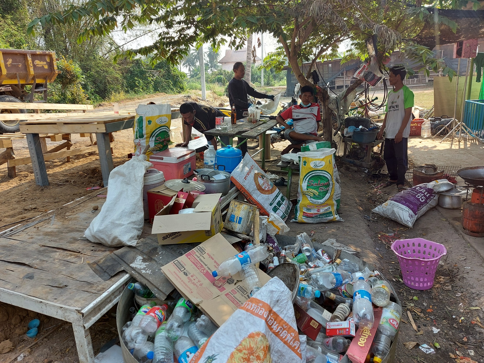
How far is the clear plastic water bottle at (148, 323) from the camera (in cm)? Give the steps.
Endpoints: (165, 304), (130, 347)
Physical size ≈ 36.0 cm
Size in the image = sqrt((165 - 130)^2 + (347 - 304)^2) = 55 px
Focal length ≈ 320 px
Distance from the camera = focal length * physical size / size in the image = 320 * 36.0 / 55 = 209.5 cm
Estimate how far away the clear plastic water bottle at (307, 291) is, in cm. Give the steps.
Endpoints: (298, 289), (320, 294)
Physical size ≈ 16.6 cm
Size in the image = sqrt((320 - 298)^2 + (294 - 289)^2) = 23 px
Distance from the camera = focal length * physical size / size in the image = 320 * 16.6 / 23 = 231.0 cm
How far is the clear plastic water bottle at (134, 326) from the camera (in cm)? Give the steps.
Endpoints: (143, 305), (134, 348)
Physical size ≈ 29.0 cm
Size in the image = sqrt((143 - 134)^2 + (348 - 305)^2) = 44 px
Distance from the camera = focal length * physical size / size in the image = 320 * 29.0 / 44 = 210.9 cm
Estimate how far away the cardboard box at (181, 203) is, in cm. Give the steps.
Endpoints: (169, 213), (193, 194)
Physical size ≈ 28.8 cm
Size in the image = sqrt((193 - 169)^2 + (213 - 194)^2) = 31 px
Distance from the camera = focal length * physical size / size in the image = 320 * 28.8 / 31 = 297.3 cm
